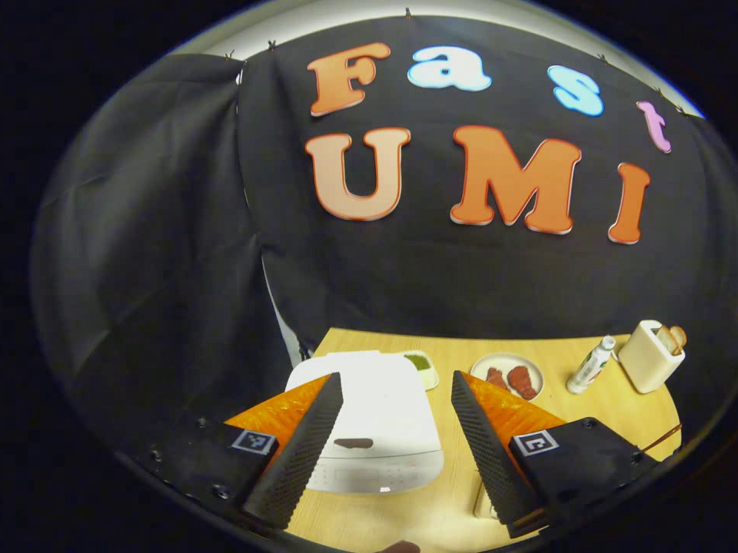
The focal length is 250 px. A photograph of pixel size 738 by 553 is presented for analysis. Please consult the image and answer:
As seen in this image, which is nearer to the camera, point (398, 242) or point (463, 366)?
point (463, 366)

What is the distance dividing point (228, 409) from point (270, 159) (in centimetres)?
104.5

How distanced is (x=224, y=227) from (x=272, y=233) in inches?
7.96

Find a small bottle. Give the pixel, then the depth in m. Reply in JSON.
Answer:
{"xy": [590, 365], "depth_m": 0.353}

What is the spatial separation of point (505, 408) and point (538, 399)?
0.54 meters

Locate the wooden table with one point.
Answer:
(596, 406)

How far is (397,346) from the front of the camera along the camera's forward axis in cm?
70.5

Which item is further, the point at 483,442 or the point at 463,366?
the point at 463,366

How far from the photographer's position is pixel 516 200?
0.50 m

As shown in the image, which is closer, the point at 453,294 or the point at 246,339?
the point at 453,294

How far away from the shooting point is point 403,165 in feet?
1.93

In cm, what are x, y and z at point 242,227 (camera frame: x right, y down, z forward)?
(-47.7, -20.5, 82.1)

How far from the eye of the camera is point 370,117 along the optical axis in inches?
21.83

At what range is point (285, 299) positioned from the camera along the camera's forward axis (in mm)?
1026

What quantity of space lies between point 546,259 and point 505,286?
150mm

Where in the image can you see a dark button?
(353,443)

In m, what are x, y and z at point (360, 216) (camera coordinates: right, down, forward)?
(-0.029, -0.206, 0.720)

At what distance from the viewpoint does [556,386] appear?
0.43 metres

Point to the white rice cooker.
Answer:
(373,406)

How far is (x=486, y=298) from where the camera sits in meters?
0.67

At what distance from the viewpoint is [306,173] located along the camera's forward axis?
72.6 centimetres
